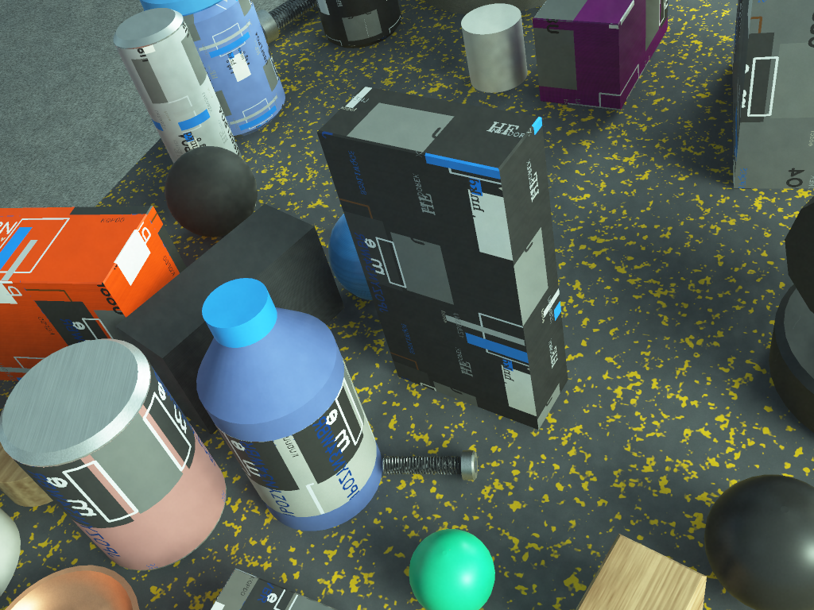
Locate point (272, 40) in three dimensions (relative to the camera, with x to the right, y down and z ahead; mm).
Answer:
(-134, -263, 823)

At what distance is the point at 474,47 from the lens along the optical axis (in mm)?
665

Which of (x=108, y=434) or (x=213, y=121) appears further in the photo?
(x=213, y=121)

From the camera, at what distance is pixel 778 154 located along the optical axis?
20.63 inches

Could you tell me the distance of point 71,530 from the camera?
18.48 inches

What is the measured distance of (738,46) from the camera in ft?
1.903

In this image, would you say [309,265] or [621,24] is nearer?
[309,265]

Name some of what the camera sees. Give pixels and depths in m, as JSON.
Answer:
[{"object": "ball", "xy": [451, 571], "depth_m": 0.366}, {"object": "cylinder", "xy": [494, 48], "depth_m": 0.659}]

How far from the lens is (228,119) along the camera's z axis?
2.300 feet

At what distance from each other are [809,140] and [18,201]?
2.234 metres

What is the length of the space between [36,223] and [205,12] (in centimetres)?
22.9

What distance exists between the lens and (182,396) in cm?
47.9

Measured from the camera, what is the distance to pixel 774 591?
13.00 inches

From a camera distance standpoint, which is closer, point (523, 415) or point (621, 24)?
point (523, 415)

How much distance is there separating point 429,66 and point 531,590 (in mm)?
493

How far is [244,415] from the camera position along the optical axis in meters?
0.369

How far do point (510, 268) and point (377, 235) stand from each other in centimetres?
7.3

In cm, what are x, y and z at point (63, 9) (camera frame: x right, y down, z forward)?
(-132.1, -114.1, 319.2)
